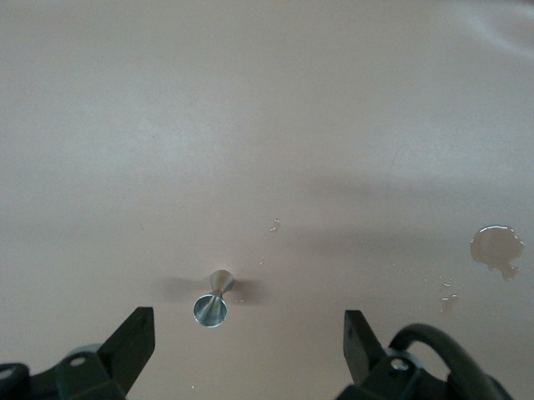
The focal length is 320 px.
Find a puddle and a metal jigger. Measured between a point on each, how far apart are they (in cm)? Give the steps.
Puddle: pixel (496, 245), depth ≈ 56.4 cm
Metal jigger: pixel (210, 310), depth ≈ 46.6 cm
Difference in the image plane ≈ 49.1 cm
Depth difference = 56.4 - 46.6 = 9.8 cm
Straight-line distance = √(difference in the image plane² + depth difference²) = √(49.1² + 9.8²) = 50.1 cm
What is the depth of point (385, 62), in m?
0.521
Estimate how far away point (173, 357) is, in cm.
58.1
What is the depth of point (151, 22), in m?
0.508
